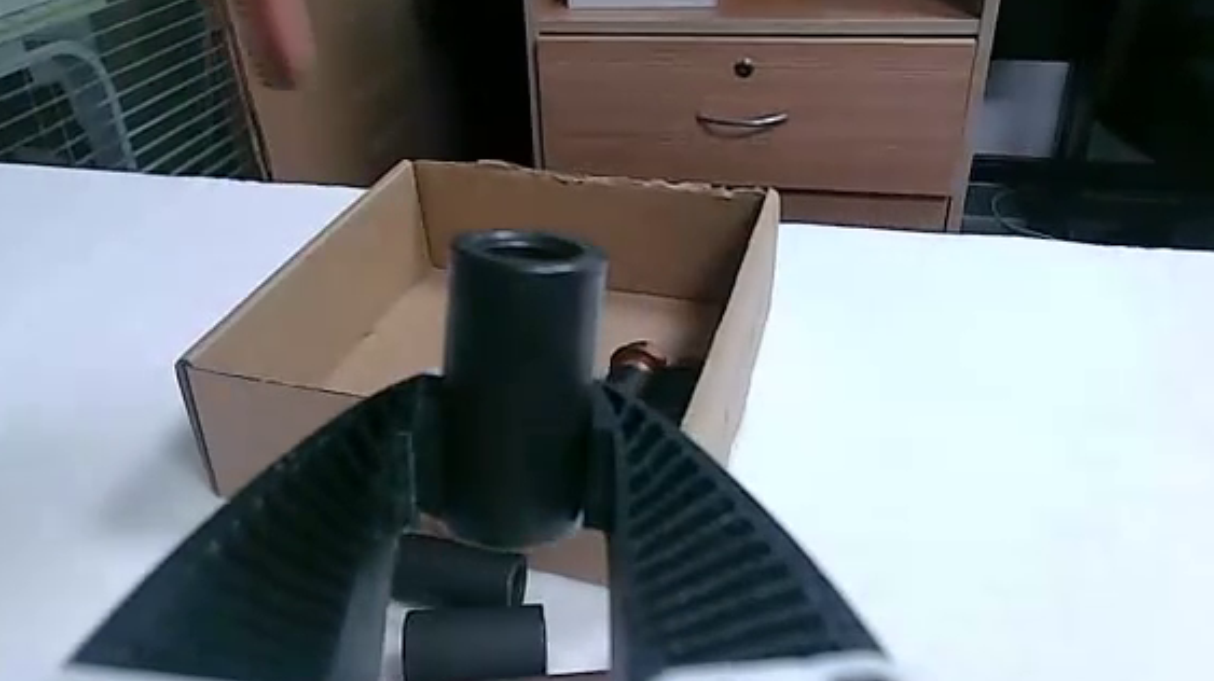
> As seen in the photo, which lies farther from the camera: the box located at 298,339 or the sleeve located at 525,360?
box
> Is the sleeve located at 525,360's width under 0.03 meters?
Yes
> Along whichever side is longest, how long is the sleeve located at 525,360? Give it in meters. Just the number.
0.040
